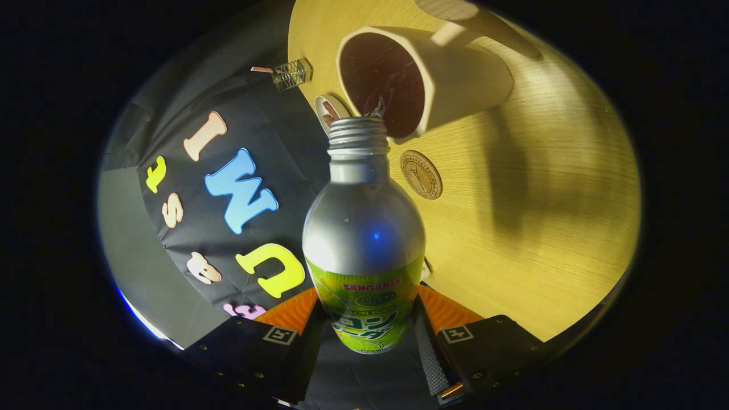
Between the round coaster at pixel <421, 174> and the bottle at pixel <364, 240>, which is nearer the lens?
The bottle.
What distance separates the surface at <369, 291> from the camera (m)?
About 0.08 m.
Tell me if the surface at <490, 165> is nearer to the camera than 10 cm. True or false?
False.
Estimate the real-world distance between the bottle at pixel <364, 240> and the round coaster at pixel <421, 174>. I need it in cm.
About 28 cm.
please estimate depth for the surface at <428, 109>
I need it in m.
About 0.08 m.
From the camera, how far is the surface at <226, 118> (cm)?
About 56 cm.
